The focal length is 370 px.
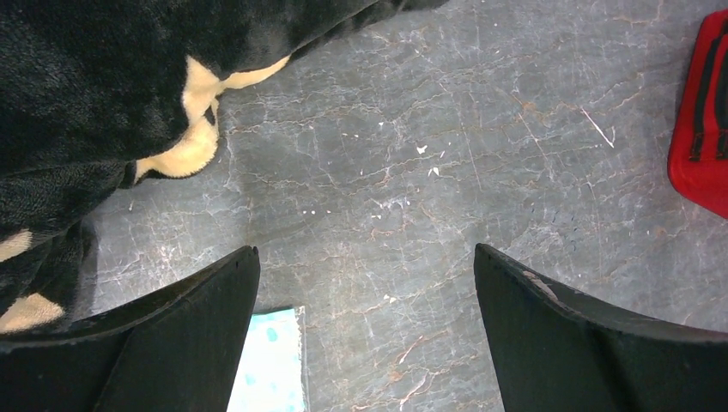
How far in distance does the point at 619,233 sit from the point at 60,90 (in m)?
0.526

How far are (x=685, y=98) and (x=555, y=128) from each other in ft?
0.701

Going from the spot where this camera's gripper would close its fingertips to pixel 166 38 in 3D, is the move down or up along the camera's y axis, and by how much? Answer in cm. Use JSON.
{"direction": "up", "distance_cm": 9.7}

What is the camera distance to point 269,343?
30.5 cm

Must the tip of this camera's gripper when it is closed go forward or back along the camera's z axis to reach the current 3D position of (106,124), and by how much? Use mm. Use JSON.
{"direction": "forward", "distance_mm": 19}

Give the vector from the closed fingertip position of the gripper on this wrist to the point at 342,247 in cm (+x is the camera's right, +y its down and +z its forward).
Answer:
(-2.3, 1.7, 17.9)

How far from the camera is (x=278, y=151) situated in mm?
308

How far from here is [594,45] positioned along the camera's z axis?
42.2 centimetres

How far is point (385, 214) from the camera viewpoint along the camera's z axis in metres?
0.341

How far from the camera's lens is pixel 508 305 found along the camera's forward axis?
111mm

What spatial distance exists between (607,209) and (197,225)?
44.2 centimetres

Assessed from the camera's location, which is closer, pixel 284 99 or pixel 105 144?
pixel 105 144

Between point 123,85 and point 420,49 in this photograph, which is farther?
point 420,49

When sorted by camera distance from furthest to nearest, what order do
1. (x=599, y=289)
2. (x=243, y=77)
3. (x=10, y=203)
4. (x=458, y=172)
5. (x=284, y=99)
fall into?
(x=599, y=289), (x=458, y=172), (x=284, y=99), (x=243, y=77), (x=10, y=203)

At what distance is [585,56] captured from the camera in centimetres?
41.7

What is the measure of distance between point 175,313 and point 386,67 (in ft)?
0.987

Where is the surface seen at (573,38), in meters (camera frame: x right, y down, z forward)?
(0.228, -0.189, 0.411)

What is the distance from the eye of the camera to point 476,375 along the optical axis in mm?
381

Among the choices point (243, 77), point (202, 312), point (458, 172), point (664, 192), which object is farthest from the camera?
point (664, 192)

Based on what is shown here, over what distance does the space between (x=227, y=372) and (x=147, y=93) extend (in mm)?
141

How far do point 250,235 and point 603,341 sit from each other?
0.899 feet

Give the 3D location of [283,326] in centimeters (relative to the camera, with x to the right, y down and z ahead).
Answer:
(-7.2, 10.0, 31.0)

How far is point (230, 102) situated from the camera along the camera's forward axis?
0.294m

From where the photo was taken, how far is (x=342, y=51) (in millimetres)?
323

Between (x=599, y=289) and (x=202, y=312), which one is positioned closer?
(x=202, y=312)

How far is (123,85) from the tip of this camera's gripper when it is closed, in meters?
0.135

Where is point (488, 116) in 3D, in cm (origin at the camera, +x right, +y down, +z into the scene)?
(12.1, -9.2, 37.6)
